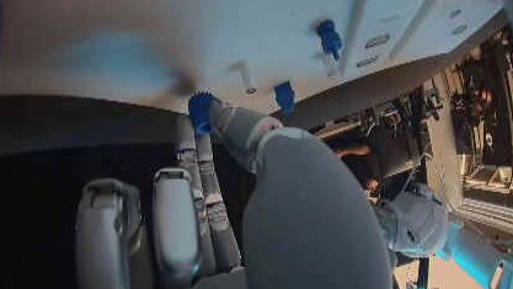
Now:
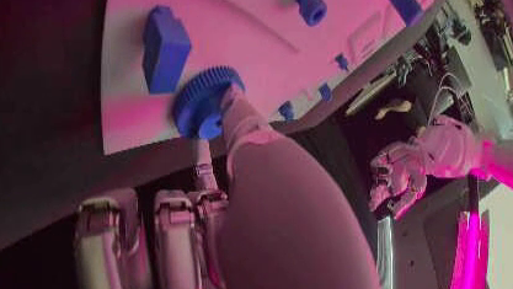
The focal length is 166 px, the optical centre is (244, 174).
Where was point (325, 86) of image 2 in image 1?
[286, 87]
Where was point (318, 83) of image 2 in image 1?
[274, 69]
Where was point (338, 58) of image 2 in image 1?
[325, 27]
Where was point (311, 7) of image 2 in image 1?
moved
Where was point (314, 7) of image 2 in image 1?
moved
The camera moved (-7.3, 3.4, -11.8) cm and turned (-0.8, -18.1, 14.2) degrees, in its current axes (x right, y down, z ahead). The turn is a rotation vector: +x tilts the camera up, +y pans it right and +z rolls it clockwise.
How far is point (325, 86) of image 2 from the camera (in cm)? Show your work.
In image 1: (286, 87)
Lens distortion: too large to triangulate
Depth by eye: about 25.9 cm
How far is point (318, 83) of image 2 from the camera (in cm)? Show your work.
In image 1: (274, 69)
Lens distortion: too large to triangulate
Depth by eye: about 23.9 cm
